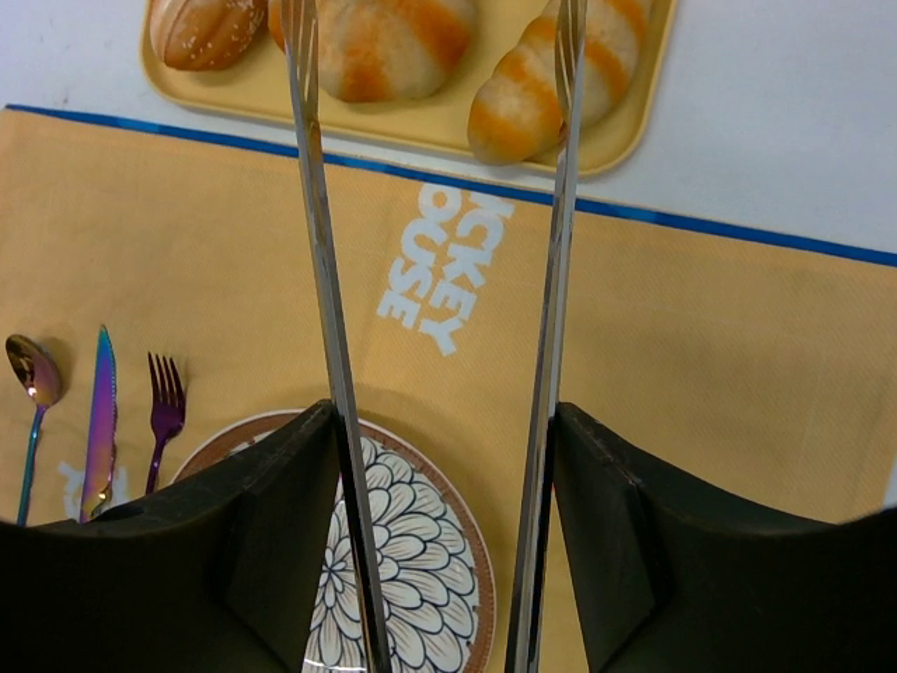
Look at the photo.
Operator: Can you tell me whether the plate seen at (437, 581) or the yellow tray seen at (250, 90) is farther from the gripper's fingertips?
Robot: yellow tray
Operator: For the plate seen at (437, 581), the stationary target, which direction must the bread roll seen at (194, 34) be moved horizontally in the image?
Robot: right
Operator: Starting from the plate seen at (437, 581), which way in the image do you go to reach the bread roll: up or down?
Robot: up
